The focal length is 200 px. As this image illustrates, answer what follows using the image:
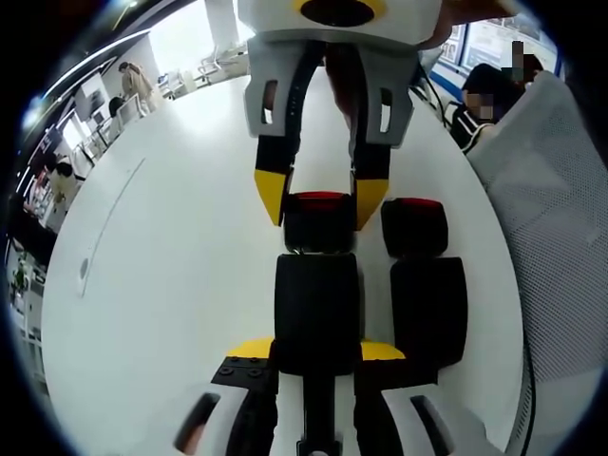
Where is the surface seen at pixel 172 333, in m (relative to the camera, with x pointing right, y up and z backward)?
(-0.115, -0.074, -0.121)

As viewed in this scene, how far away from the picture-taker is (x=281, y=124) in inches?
3.84

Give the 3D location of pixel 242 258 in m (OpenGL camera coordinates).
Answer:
(-0.056, -0.013, -0.151)

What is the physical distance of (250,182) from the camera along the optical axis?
18.9 cm

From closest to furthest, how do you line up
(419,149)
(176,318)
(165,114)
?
(176,318)
(419,149)
(165,114)

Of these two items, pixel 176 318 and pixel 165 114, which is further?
pixel 165 114

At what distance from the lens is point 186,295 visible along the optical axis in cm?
13.7

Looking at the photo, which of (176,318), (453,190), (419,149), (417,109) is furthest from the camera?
(417,109)

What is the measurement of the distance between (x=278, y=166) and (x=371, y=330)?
4.69 inches

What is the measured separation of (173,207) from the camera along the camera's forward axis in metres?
0.183

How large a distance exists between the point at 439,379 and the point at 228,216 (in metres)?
0.221

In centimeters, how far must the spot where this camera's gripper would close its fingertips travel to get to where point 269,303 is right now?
4.3

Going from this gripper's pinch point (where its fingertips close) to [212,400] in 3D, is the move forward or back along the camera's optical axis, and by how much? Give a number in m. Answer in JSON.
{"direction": "back", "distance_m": 0.066}

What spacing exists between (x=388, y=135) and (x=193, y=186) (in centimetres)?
20.6

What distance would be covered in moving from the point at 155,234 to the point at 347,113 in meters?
0.217

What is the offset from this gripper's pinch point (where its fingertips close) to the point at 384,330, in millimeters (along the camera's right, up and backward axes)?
(43, 0, -5)

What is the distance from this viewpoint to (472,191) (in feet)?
0.579

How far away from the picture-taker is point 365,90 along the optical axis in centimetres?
8.3

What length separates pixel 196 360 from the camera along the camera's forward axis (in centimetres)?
11.2

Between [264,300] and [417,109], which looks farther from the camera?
[417,109]

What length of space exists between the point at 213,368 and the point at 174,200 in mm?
182

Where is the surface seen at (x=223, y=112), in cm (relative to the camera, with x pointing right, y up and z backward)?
(-17.2, 24.6, -29.5)

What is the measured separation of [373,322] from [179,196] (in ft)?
0.768

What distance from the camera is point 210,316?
12.9cm

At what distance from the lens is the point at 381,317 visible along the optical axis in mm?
124

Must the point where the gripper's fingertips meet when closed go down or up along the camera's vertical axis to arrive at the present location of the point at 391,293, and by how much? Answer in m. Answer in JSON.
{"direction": "up", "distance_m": 0.026}

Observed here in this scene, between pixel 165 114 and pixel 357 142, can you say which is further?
pixel 165 114
